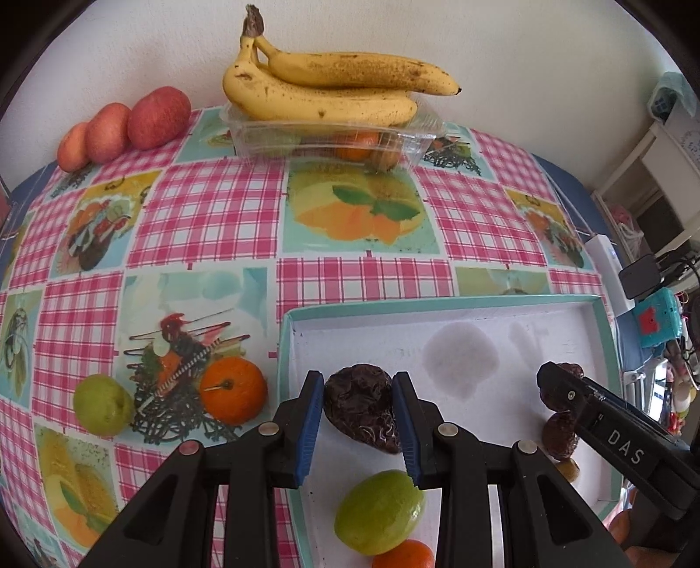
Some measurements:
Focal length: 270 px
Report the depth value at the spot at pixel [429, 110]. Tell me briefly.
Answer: Around 19.2 centimeters.
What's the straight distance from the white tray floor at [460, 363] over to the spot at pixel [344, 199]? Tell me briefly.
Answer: Approximately 14.5 centimeters.
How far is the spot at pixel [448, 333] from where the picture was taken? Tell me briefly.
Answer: 16.8 centimeters or so.
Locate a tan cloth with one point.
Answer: No tan cloth in view, so I can't say.
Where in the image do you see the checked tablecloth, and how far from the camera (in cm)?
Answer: [210, 210], 17.0 centimeters
